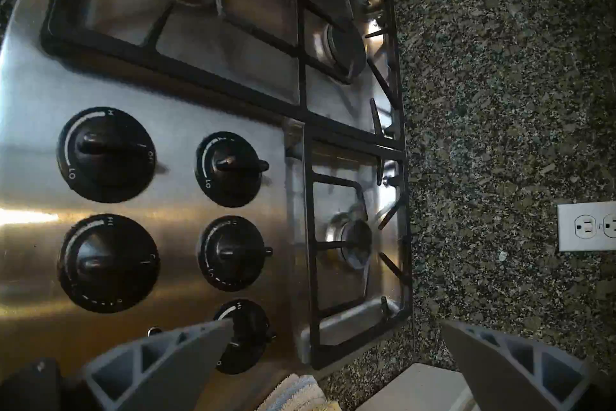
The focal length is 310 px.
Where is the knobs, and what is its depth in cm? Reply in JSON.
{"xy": [107, 155], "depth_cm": 19.6}
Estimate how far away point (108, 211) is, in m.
0.202
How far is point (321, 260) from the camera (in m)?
0.368
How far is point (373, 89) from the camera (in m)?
0.467
